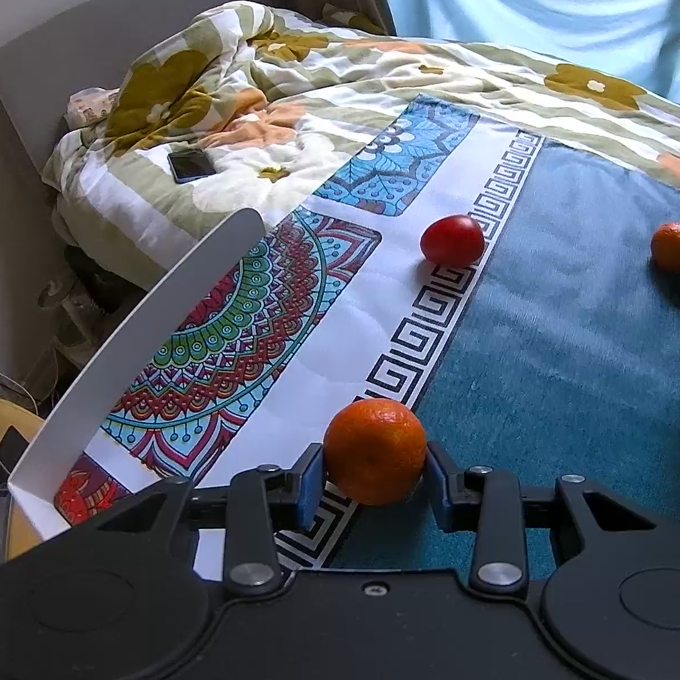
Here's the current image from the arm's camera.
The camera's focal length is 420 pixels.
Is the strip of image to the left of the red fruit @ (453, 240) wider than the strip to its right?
yes
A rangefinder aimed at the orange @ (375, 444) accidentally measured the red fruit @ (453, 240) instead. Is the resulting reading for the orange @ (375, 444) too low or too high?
too high
